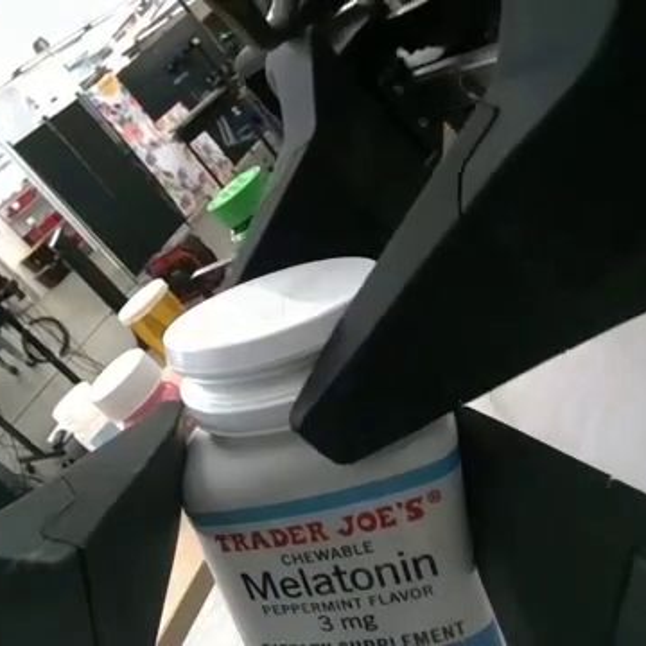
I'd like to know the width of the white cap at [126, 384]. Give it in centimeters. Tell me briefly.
The white cap at [126, 384] measures 3.6 centimeters across.
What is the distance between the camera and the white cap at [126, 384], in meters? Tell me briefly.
The white cap at [126, 384] appears at a camera distance of 0.295 meters.
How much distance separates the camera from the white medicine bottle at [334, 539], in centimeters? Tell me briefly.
The estimated depth of the white medicine bottle at [334, 539] from the camera is 8.7 centimeters.
